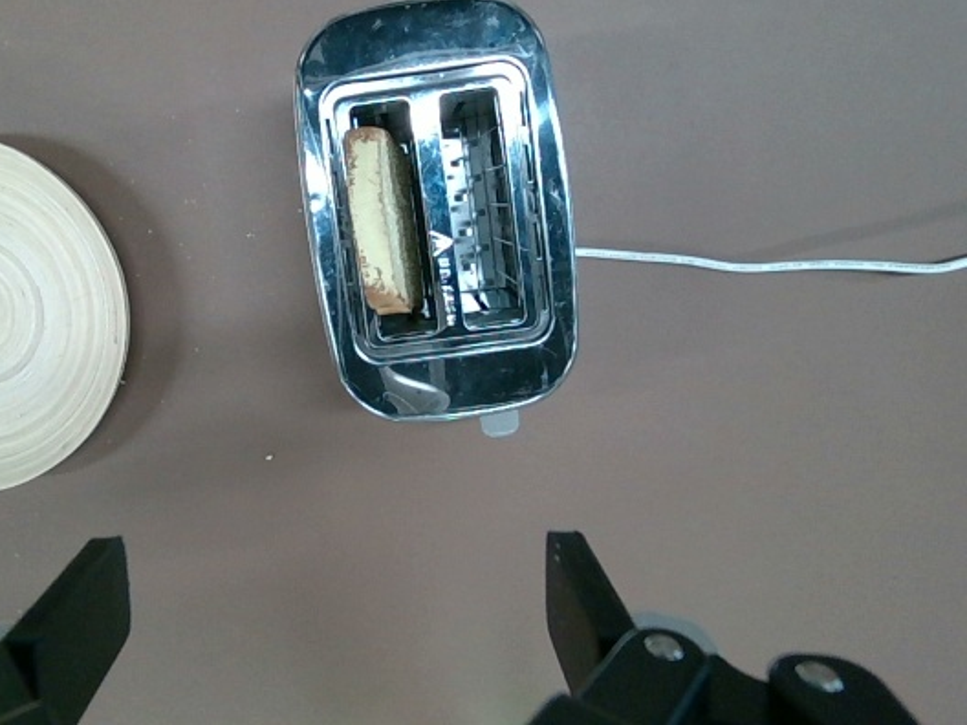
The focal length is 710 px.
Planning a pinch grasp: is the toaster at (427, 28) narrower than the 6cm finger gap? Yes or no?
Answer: No.
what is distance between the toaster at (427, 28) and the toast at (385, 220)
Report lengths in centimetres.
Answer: 11.5cm.
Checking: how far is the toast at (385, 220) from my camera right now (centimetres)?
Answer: 38.5cm.
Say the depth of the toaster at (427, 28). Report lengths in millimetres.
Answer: 403mm.
